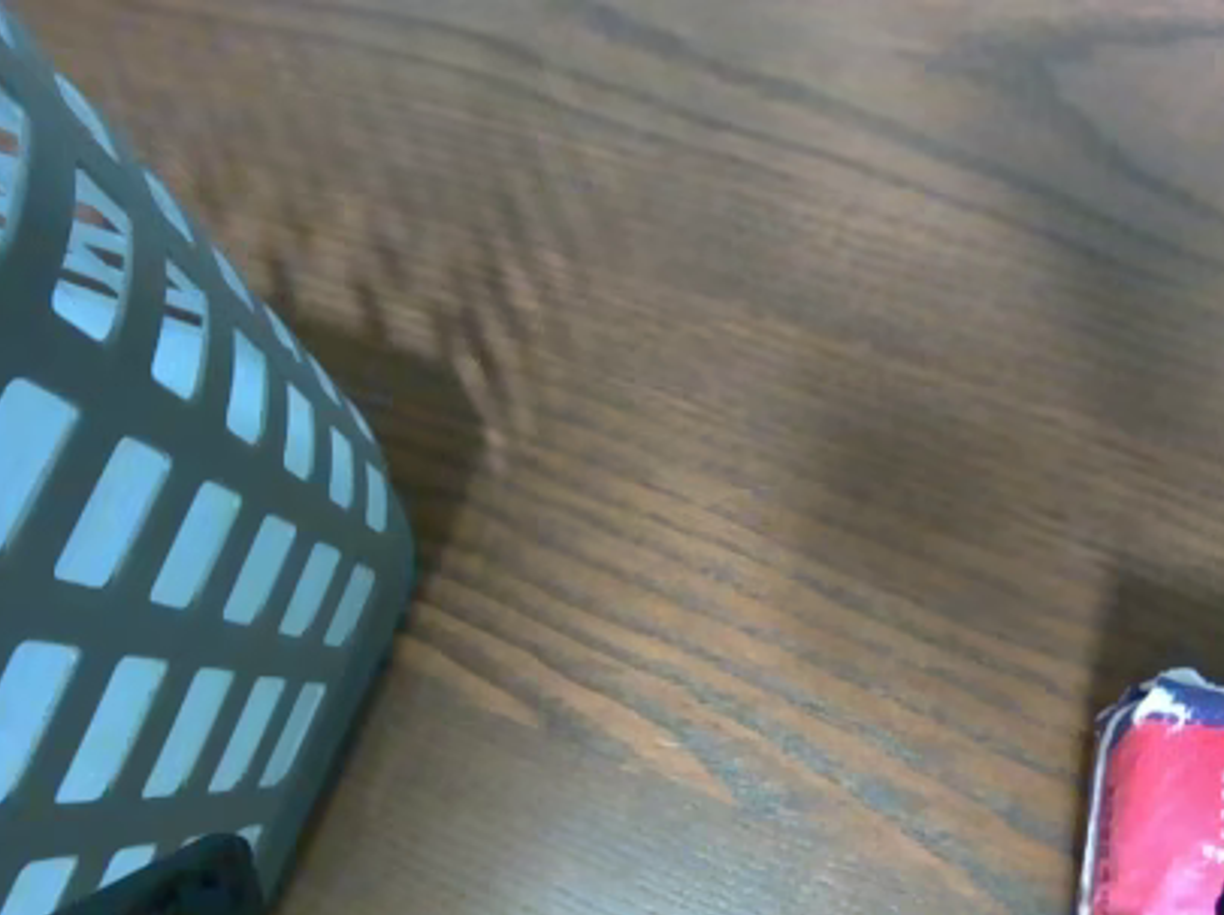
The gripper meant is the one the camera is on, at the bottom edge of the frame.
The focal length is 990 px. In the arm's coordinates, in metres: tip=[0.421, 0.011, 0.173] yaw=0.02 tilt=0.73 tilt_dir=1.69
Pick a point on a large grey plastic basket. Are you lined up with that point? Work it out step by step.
Large grey plastic basket: at (89, 529)
Where the gripper would land if lowered vertically: (788, 844)
Offset right in the image ≈ -0.103 m
Offset up in the image ≈ 0.049 m
Image right, in the arm's axes = (cos(yaw), sin(yaw)) = (cos(0.02), sin(0.02)) = (1.000, 0.020)
Image up, in the arm's axes = (-sin(yaw), cos(yaw)) = (-0.020, 1.000)
Move = offset right × image right + offset up × image up = -0.103 × (1.000, 0.020) + 0.049 × (-0.020, 1.000) = (-0.104, 0.047) m
New position = tip + move = (0.421, 0.011) + (-0.104, 0.047) = (0.317, 0.058) m
Distance to move = √((-0.104)² + 0.047²) = 0.114 m
Lined up (within 0.02 m)? 0.114 ≥ 0.02, so no
